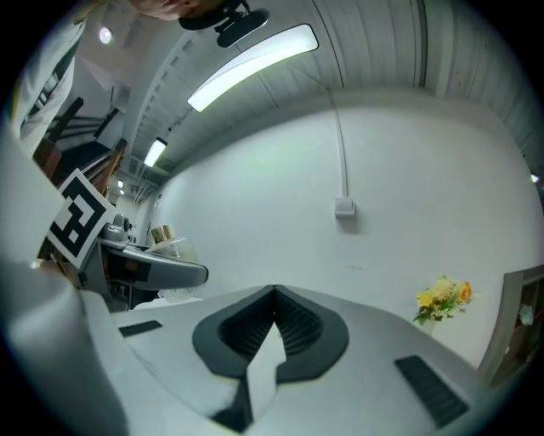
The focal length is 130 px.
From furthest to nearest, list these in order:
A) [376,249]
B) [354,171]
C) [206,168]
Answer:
[206,168]
[354,171]
[376,249]

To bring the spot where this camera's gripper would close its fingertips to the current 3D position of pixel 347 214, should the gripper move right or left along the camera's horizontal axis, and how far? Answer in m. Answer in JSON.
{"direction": "right", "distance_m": 0.320}

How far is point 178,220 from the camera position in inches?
54.31

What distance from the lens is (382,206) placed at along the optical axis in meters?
0.469

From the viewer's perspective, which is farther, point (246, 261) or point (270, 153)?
point (270, 153)

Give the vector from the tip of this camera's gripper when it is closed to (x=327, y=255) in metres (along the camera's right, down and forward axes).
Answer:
(0.243, 0.104, 0.427)

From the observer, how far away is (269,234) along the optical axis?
2.327 feet

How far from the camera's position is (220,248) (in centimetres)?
87.0

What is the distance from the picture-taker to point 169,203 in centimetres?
176.3

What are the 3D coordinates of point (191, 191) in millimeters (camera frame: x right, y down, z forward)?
(-1024, -351, 1412)

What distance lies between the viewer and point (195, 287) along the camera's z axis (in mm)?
121

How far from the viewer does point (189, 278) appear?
0.113 meters

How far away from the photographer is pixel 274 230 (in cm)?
70.2

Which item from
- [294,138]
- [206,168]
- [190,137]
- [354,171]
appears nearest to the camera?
[354,171]

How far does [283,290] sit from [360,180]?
664 mm

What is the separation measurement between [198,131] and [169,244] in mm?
2145

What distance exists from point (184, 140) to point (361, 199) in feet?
8.203

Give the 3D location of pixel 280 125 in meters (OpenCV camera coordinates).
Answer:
(0.050, -0.818, 0.974)

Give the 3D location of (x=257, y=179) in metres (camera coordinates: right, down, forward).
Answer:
(-0.123, -0.288, 0.889)

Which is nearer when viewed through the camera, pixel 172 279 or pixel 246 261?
pixel 172 279

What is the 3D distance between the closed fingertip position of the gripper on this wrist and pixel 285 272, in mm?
542

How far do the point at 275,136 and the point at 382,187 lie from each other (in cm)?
85.7

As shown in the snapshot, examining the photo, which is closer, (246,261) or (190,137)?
(246,261)

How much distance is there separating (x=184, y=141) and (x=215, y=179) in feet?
4.452

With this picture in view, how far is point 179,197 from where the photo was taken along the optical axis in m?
1.568

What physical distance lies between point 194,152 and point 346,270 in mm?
2643

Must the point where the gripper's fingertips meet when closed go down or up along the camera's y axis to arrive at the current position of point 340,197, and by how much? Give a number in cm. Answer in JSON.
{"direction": "up", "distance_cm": 16.1}
